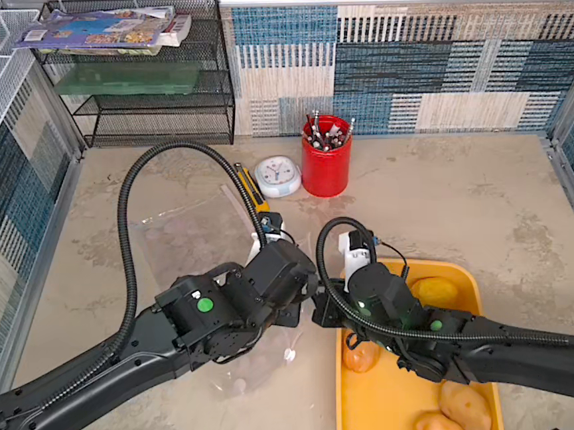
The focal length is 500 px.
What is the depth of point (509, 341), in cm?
54.9
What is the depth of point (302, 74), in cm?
113.7
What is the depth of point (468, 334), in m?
0.588
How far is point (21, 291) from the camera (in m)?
1.027
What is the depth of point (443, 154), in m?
1.206
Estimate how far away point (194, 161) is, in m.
1.187
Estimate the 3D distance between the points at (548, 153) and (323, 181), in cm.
56.6
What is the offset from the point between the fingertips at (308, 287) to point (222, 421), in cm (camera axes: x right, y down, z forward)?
-14.1, 22.3, 0.7
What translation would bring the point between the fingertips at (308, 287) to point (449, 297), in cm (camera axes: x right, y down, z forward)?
25.7, 3.7, 9.1
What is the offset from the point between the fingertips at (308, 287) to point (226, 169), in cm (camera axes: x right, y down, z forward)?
-10.4, -18.5, -19.9
